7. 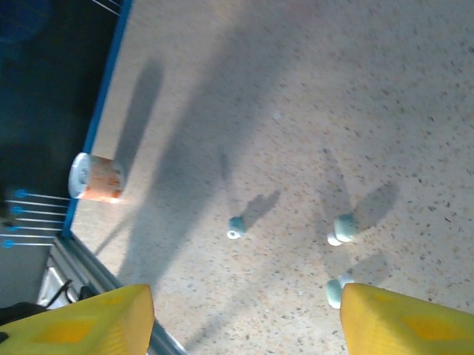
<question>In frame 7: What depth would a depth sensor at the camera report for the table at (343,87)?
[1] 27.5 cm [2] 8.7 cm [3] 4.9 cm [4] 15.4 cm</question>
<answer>1</answer>
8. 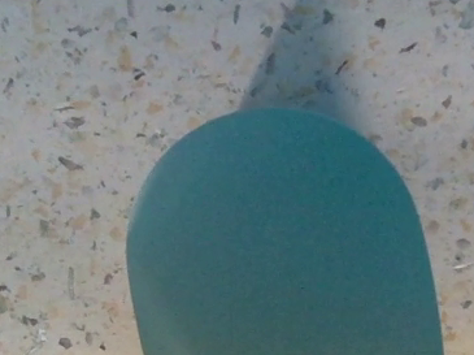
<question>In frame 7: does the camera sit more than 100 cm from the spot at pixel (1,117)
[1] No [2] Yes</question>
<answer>1</answer>
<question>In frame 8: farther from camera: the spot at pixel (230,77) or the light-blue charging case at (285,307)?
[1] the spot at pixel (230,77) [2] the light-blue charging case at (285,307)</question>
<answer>1</answer>
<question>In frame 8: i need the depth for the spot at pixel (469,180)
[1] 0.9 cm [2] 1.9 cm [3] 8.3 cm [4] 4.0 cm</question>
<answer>3</answer>
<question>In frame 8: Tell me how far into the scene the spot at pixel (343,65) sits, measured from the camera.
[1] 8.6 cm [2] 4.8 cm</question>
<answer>1</answer>
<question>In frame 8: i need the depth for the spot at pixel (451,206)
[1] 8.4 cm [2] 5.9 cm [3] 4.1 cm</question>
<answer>1</answer>
